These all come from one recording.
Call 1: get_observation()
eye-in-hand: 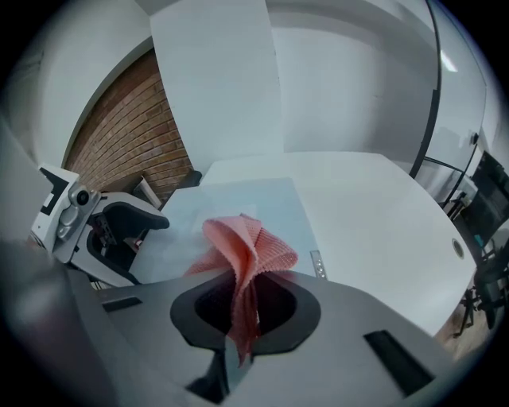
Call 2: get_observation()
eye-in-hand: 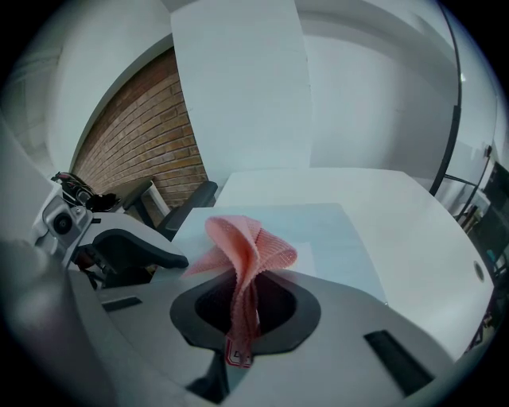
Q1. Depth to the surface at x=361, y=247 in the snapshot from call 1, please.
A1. Estimated at 15.4 cm.

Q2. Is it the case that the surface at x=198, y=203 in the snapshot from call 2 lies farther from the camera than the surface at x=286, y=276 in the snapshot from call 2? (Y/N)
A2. Y

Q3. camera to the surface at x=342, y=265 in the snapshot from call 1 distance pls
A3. Around 14.5 cm.

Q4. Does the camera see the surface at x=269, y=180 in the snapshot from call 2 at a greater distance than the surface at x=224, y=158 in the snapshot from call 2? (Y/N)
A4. N

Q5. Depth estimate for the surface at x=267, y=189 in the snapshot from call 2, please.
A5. About 33.9 cm.

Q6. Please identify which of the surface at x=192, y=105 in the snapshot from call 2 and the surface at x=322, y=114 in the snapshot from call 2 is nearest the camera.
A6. It's the surface at x=192, y=105 in the snapshot from call 2.

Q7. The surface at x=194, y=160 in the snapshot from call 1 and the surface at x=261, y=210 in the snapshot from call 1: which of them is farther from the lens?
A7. The surface at x=194, y=160 in the snapshot from call 1 is farther.

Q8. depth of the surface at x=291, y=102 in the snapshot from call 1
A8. It's roughly 45.0 cm from the lens.

